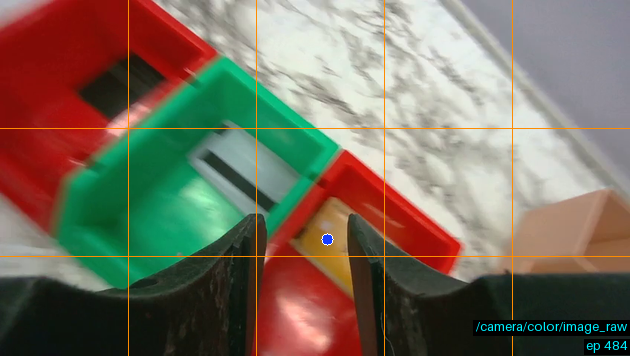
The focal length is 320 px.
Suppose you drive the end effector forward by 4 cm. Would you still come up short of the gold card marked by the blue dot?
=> Yes
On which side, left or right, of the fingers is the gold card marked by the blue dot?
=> Right
